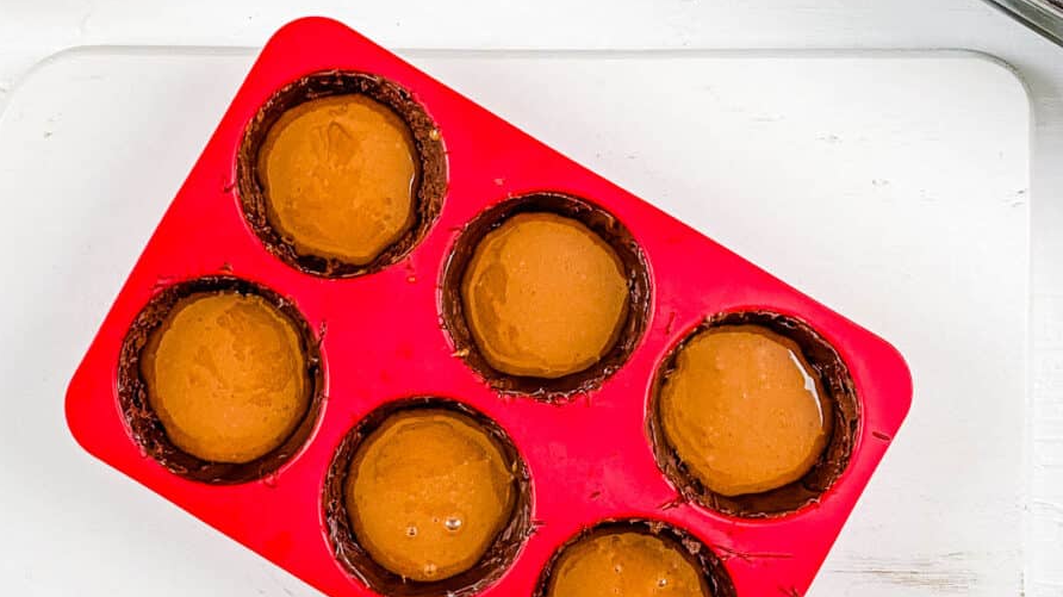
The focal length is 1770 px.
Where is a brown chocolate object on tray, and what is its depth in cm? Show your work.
Location: (149, 417)
Opposite edges: (140, 312), (281, 466)
Apparent size = √((281 - 140)² + (466 - 312)²) = 209 px
Actual size ≈ 7.0 cm
Depth = focal length × actual size / apparent size = 1770 × 7.0 / 209 = 59.3 cm
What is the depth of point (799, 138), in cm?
64.1
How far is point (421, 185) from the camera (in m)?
0.60
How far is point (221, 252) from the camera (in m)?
0.59
